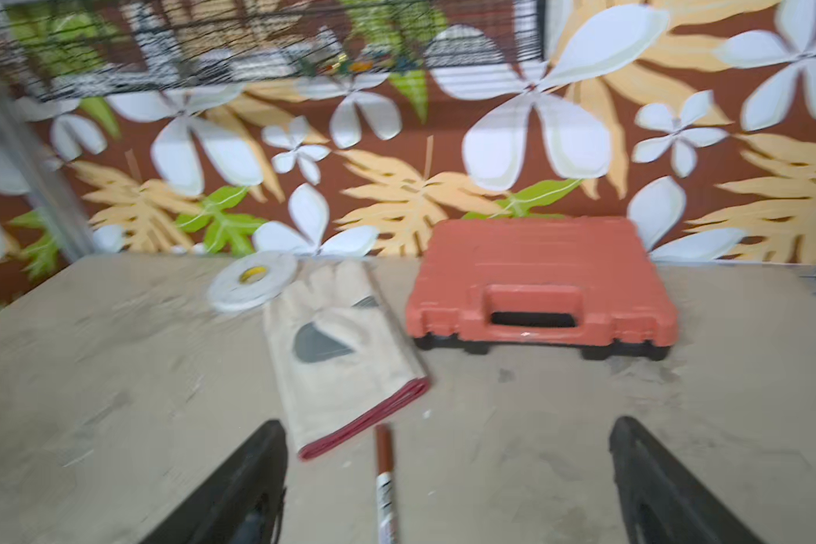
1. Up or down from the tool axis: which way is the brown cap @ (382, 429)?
down
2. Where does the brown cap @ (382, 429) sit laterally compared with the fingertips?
5.8 cm to the left
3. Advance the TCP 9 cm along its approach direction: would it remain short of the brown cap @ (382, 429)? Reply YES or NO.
YES
